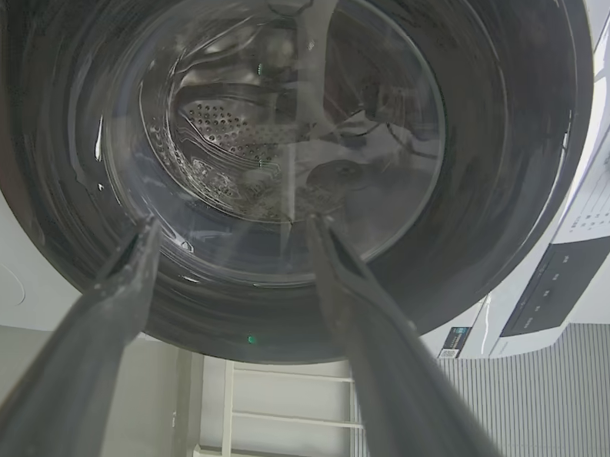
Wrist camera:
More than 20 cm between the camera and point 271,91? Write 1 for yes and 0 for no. 1
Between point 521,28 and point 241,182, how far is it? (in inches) 10.7 in
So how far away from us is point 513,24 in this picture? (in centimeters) 25.1 cm
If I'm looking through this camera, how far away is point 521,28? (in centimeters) 25.2 cm
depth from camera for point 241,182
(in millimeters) 409 mm
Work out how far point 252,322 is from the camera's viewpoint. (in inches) 16.9 in
